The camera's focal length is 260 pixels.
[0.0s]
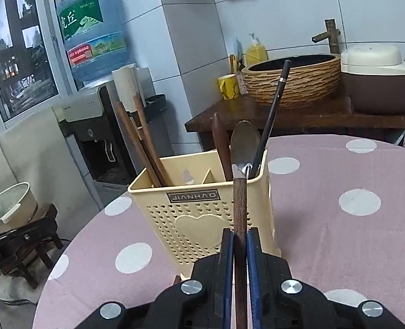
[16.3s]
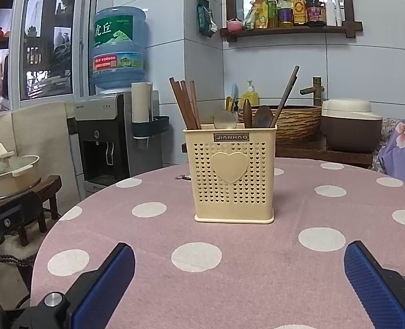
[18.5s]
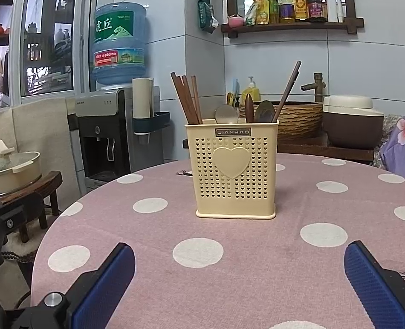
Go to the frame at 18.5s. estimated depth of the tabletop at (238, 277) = 277 millimetres.
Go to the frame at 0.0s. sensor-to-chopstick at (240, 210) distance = 130 millimetres.
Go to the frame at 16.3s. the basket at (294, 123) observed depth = 957 millimetres.
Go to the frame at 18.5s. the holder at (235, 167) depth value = 395 millimetres.
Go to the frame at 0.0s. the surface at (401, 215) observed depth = 295 millimetres.
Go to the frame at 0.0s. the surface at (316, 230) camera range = 339 millimetres.
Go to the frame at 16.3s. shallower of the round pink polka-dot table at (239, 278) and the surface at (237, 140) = The round pink polka-dot table at (239, 278).
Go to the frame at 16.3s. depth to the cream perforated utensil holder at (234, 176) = 399 millimetres.
